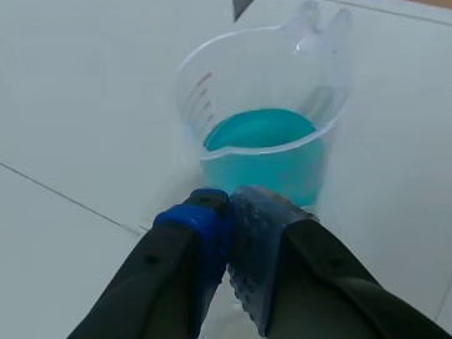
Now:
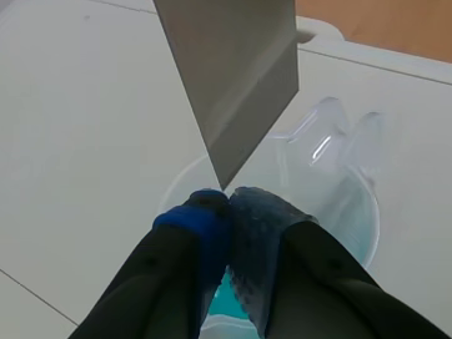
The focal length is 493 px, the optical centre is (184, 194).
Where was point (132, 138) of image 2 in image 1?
[131, 60]
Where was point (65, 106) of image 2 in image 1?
[66, 35]
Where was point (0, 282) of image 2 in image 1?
[14, 177]
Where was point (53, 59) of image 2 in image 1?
out of view
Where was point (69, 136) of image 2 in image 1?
[72, 59]
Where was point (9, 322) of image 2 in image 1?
[25, 208]
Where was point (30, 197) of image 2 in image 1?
[38, 109]
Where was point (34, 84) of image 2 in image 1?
[35, 17]
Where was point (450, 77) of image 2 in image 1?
[404, 10]
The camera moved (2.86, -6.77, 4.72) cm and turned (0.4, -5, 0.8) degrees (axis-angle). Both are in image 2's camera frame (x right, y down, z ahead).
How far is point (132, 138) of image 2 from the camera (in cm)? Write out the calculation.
In image 1: (131, 60)
Lens distortion: small
With the camera's turn undone = (131, 60) rotated by (-0.4, 5, -0.8) degrees = (172, 65)
Shift in y = 65 - 138 = -73 px
Pixels from centre = 65 - 194 = -129 px
Depth = (focal length · move down - pixels from centre · move ahead) / shift = (493 · (-6.77) - (-129) · 4.72) / (-73) = (-3337.61 - (-608.88)) / (-73) = -2728.73 / (-73) = 37.4 cm
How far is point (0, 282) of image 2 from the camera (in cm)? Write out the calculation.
In image 1: (14, 177)
Lens distortion: small
With the camera's turn undone = (14, 177) rotated by (-0.4, 5, -0.8) degrees = (61, 183)
Shift in y = 183 - 282 = -99 px
Pixels from centre = 183 - 194 = -11 px
Depth = (focal length · move down - pixels from centre · move ahead) / shift = (493 · (-6.77) - (-11) · 4.72) / (-99) = (-3337.61 - (-51.92)) / (-99) = -3285.69 / (-99) = 33.2 cm
